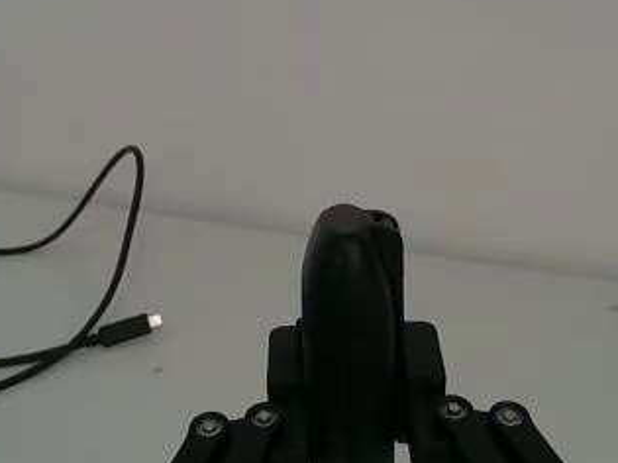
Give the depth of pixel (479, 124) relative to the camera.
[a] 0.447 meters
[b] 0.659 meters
[a]
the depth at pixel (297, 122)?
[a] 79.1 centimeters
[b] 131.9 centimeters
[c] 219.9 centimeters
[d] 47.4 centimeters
[d]
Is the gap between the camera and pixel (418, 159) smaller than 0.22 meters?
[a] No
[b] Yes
[a]
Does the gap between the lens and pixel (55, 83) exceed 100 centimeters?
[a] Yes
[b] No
[b]
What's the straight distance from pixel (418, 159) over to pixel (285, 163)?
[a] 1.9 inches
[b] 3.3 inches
[b]
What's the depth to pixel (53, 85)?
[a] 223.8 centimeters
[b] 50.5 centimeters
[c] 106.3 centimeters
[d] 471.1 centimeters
[b]
